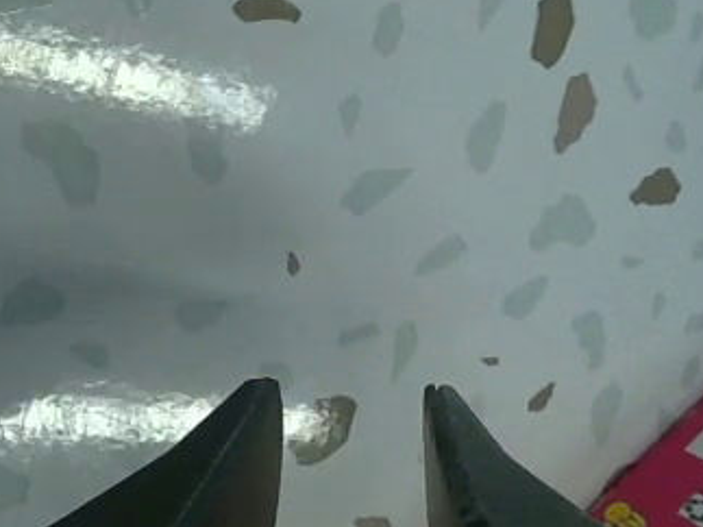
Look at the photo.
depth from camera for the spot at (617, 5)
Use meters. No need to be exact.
Around 0.21 meters
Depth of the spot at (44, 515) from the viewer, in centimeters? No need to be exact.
Around 17 centimeters
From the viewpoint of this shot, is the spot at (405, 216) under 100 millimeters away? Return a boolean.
False
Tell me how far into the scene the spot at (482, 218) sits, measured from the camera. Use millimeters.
Around 209 millimeters
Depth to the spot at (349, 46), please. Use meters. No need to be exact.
Around 0.18 meters
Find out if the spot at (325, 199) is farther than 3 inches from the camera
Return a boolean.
True
